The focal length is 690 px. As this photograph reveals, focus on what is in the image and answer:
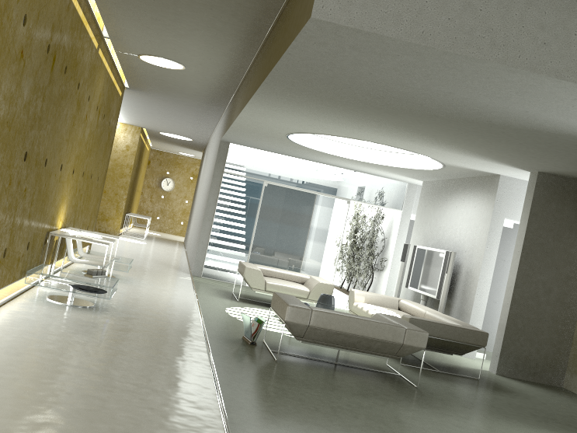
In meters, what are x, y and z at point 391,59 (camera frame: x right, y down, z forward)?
(0.77, -1.17, 5.18)

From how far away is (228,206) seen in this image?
44.3ft

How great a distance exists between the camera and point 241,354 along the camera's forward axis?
6729 millimetres

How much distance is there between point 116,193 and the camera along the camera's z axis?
2009cm

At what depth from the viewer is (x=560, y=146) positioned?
7.19 meters

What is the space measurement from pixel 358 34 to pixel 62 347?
3.31 meters

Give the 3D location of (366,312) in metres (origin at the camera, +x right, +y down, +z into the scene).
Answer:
(1.11, 1.36, 9.81)

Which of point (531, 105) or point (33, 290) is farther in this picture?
point (33, 290)

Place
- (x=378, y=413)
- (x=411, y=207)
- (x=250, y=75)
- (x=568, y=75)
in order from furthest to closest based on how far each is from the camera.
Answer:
(x=411, y=207), (x=250, y=75), (x=378, y=413), (x=568, y=75)

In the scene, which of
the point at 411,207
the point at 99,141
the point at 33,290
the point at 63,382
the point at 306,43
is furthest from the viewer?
the point at 411,207

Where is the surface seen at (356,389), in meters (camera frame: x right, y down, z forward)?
(0.62, 1.58, 6.33)

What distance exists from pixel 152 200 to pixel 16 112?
74.8 feet

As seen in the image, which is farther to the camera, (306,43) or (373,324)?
(373,324)

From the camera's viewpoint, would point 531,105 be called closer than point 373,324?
Yes

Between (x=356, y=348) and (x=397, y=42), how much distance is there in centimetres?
343

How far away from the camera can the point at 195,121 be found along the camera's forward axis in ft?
53.4

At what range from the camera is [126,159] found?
2013 cm

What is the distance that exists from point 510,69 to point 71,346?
3.96 metres

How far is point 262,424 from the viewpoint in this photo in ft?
15.0

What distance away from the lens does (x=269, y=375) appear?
6.08 metres

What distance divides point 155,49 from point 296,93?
116 inches

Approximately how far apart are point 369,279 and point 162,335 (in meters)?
8.85

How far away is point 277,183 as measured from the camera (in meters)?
13.6
